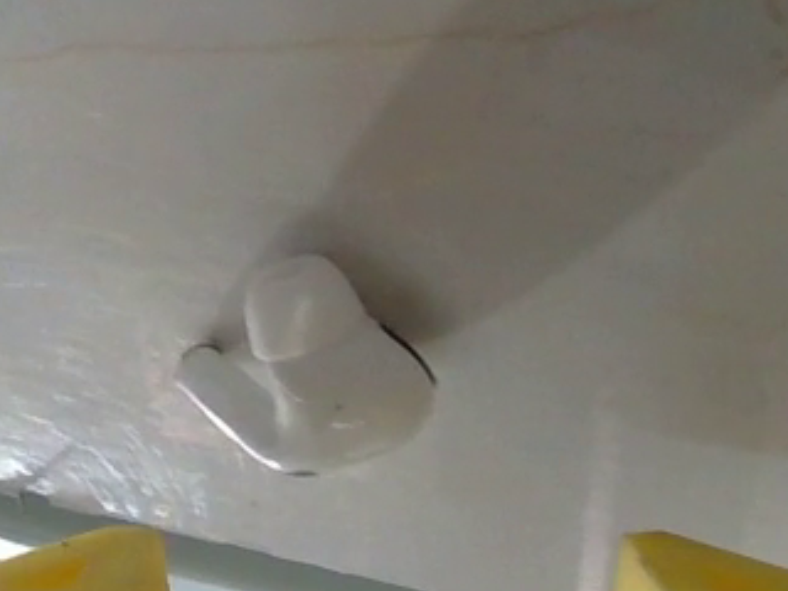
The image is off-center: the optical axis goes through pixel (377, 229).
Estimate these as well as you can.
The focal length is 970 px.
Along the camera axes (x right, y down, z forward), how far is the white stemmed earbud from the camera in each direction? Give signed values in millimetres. -7, 15, 99
